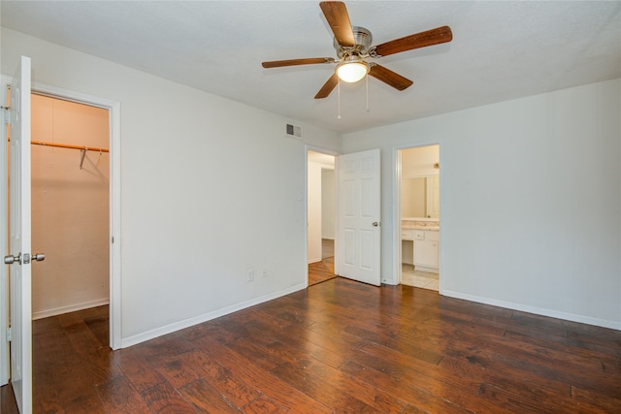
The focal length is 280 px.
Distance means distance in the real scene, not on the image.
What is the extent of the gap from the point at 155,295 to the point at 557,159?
172 inches

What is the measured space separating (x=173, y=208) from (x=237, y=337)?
1387 millimetres

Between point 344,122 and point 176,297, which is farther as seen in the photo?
point 344,122

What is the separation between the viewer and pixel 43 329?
2785 mm

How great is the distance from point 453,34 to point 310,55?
3.50ft

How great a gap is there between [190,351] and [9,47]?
8.56ft

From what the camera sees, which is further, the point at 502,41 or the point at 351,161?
the point at 351,161

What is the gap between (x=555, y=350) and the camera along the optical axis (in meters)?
2.40

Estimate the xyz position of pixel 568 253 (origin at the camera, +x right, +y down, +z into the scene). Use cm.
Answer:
(276, 50, 302)

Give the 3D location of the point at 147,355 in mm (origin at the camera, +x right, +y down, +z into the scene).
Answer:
(-1358, 1233, 2346)

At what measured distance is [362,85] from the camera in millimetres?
2873

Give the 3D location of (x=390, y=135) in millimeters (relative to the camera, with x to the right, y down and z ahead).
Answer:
(1218, -1092, 4297)

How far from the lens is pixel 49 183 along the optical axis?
10.4 feet

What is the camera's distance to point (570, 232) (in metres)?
3.01

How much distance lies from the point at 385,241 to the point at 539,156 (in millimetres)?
2149

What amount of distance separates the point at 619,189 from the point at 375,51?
294cm

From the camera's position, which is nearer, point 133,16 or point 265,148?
point 133,16

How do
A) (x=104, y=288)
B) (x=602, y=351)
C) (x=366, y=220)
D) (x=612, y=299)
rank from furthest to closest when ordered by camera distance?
(x=366, y=220), (x=104, y=288), (x=612, y=299), (x=602, y=351)

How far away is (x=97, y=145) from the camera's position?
11.3 feet

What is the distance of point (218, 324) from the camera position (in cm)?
296

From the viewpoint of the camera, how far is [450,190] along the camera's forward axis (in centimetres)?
378

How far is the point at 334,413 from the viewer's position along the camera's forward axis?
5.55 ft

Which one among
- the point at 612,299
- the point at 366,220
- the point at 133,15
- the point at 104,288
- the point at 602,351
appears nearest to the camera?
the point at 133,15
